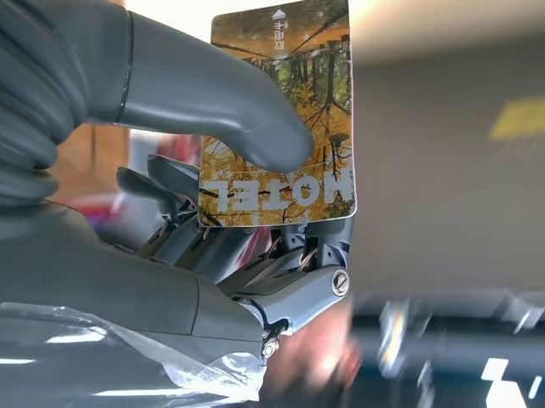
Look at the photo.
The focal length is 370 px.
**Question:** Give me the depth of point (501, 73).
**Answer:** approximately 0.282m

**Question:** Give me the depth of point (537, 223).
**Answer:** approximately 0.218m

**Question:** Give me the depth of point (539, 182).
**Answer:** approximately 0.229m

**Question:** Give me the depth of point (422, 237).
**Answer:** approximately 0.249m

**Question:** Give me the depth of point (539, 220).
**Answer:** approximately 0.218m

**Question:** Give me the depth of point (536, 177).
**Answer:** approximately 0.231m

